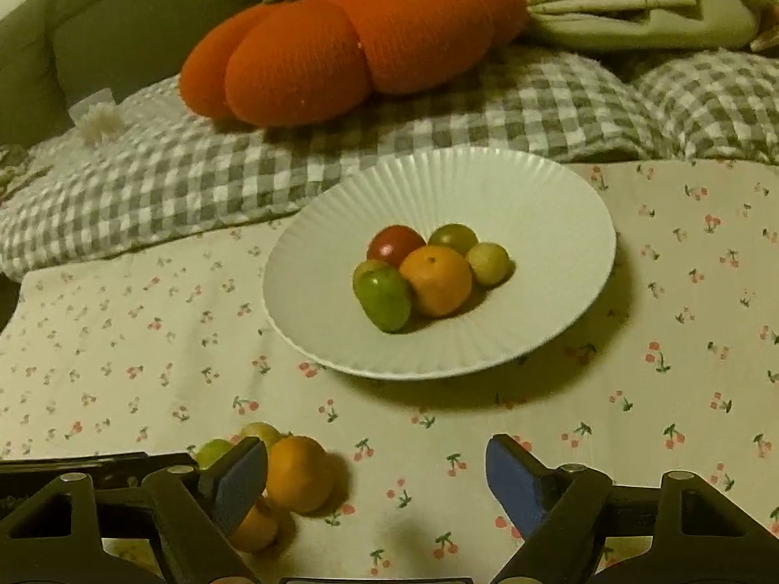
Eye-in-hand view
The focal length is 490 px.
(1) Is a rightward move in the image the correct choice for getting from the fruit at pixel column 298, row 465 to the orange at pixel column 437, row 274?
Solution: yes
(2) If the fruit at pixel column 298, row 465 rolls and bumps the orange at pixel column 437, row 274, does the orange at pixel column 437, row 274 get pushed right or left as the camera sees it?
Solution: right
